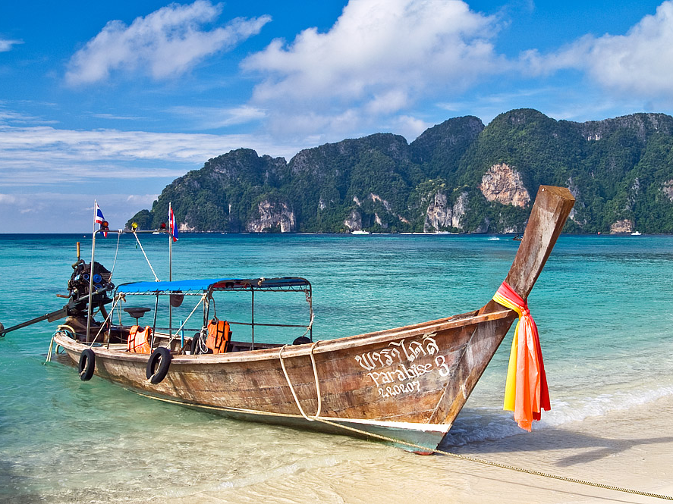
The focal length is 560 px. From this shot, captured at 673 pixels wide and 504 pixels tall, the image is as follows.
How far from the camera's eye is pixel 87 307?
13289mm

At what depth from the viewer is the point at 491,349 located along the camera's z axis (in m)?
5.92

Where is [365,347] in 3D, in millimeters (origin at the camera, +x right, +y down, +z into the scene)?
(328, 1083, 6343)

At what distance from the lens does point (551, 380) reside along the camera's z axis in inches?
431

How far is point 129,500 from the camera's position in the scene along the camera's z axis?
234 inches

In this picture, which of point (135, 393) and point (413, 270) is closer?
point (135, 393)

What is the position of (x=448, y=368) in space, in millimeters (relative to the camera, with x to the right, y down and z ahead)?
(1223, 1273, 6087)

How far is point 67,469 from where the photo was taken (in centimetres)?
686

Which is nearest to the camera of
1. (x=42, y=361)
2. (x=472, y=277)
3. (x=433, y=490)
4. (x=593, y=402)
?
(x=433, y=490)

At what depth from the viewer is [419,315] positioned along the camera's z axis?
64.6 feet

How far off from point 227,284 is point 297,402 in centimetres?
243

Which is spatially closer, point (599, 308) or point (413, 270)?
point (599, 308)

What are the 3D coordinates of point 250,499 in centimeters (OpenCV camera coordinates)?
(-89, 257, 584)

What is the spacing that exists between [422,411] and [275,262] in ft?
147

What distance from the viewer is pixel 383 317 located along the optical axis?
62.2 feet

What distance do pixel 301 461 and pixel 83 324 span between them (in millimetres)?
8264

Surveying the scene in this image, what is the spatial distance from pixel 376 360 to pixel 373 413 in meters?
0.77

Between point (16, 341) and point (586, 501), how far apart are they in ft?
49.2

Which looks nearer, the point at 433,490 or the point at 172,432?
the point at 433,490

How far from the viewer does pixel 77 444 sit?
7.77 m

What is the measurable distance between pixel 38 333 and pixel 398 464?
1386cm

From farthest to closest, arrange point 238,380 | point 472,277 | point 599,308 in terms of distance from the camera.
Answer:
1. point 472,277
2. point 599,308
3. point 238,380

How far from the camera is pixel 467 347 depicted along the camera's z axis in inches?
235
